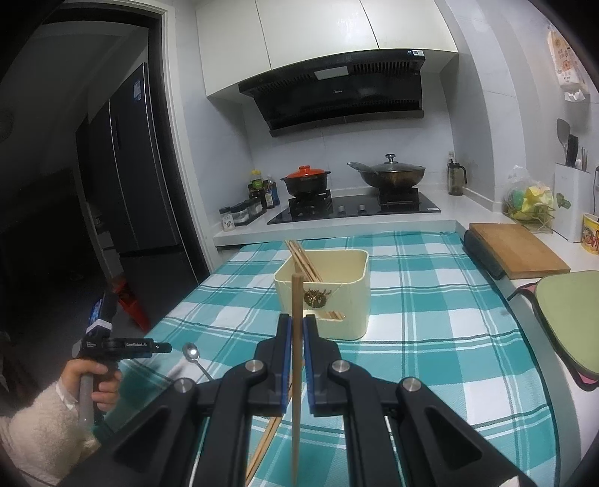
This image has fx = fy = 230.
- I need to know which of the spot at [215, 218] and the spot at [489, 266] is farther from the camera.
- The spot at [215, 218].
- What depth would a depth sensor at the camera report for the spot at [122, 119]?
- 83.2cm.
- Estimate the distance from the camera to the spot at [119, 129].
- 86.5cm.
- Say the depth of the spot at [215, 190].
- 104.1cm.
